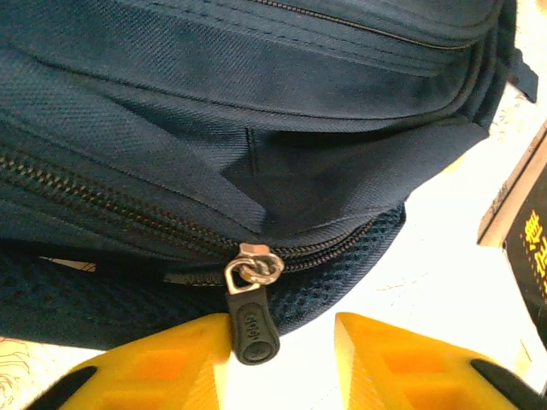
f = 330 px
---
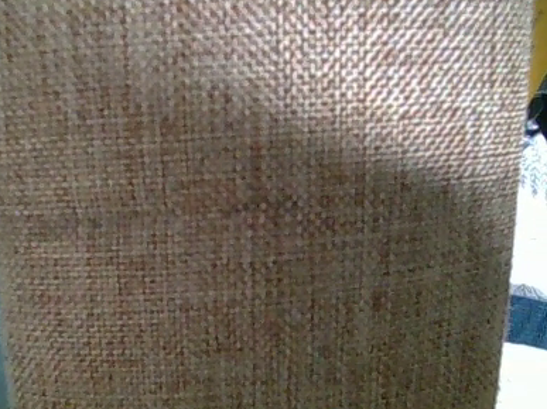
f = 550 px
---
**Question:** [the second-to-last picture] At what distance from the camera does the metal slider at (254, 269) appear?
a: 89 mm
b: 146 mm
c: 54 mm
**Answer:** a

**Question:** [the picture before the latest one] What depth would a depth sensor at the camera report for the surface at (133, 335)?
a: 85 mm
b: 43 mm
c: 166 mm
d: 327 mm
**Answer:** a

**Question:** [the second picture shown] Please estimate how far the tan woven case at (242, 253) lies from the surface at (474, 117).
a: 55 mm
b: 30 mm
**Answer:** b

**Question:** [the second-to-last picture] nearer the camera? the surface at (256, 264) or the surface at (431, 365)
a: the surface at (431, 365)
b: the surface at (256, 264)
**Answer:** a

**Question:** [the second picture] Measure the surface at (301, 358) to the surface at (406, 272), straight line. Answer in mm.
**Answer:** 15 mm

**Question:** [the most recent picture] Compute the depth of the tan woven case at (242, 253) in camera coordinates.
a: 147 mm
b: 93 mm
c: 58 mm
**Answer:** c

